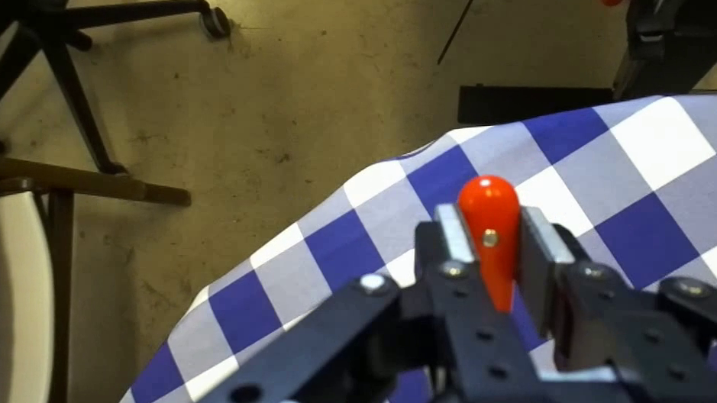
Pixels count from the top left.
The real-world distance between the spot at (83,164) and the spot at (600,289) is approximately 4.9 ft.
The spot at (256,4) appears at a camera distance of 4.3 ft.
The scene depth at the spot at (87,324) is 4.4 ft.
Measured from the camera, the spot at (634,41) is 1.3 ft away.
The actual distance between the spot at (256,4) and the spot at (275,79) is close to 0.6 ft.
From the lens, the spot at (275,79) is about 4.2 ft away.
The scene depth at the spot at (600,289) is 0.4 ft.
